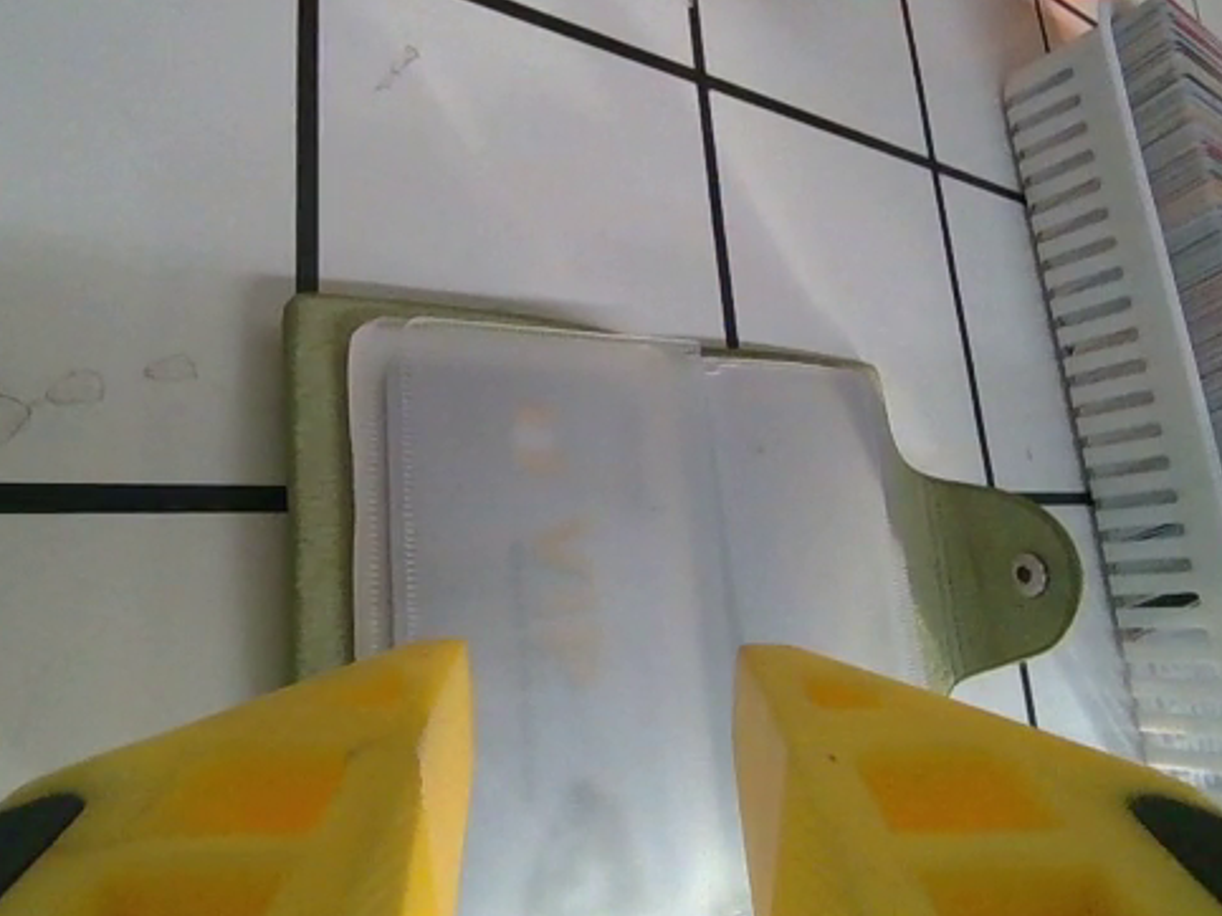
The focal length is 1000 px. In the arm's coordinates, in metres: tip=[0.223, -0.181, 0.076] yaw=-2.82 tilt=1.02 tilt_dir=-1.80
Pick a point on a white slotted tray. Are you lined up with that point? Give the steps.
White slotted tray: pixel (1210, 719)
Going straight down, the gripper lands at: (289, 692)
Error right in the picture ≈ 0.255 m
Error up in the picture ≈ -0.007 m
Picture right, in the arm's axes = (cos(yaw), sin(yaw)) = (cos(-2.82), sin(-2.82)) = (-0.949, -0.316)
Picture up, in the arm's axes = (-sin(yaw), cos(yaw)) = (0.316, -0.949)
Move = error right · picture right + error up · picture up = 0.255 · (-0.949, -0.316) + (-0.007) · (0.316, -0.949) = (-0.244, -0.074) m
Target = tip + move = (0.223, -0.181) + (-0.244, -0.074) = (-0.021, -0.255) m
Distance to move = √((-0.244)² + (-0.074)²) = 0.255 m
Lined up (within 0.02 m)? 0.255 ≥ 0.02, so no
